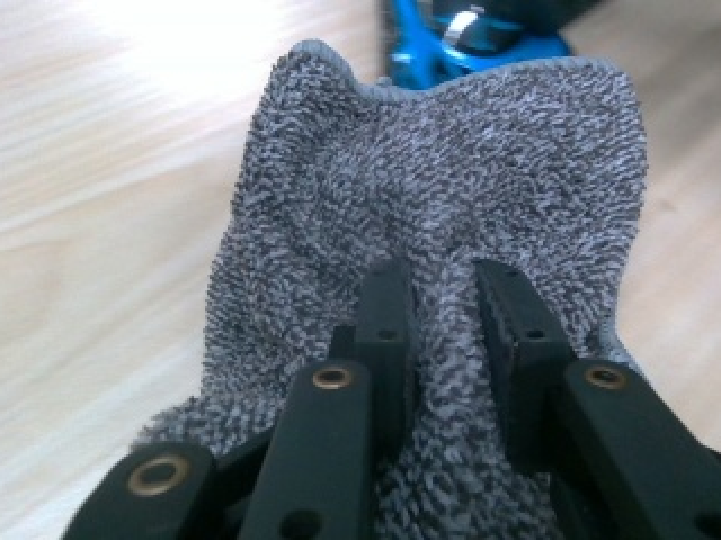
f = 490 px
How much farther off is the surface at 19,176 than the surface at 463,97? Answer in a sentence.

The surface at 19,176 is 5.6 centimeters farther back.

How much farther off is the surface at 176,104 than the cloth seen at 435,169? Answer in a sentence.

The surface at 176,104 is 7.9 centimeters farther back.

How much farther off is the surface at 203,192 than the surface at 411,471? Answer in a sentence.

The surface at 203,192 is 8.8 centimeters farther back.

How much farther off is the surface at 233,57 than the surface at 616,203? Answer in a sentence.

The surface at 233,57 is 8.6 centimeters farther back.

How far from the surface at 203,192 is the cloth seen at 435,169? Answer in a sentence.

It's about 9.1 centimeters.

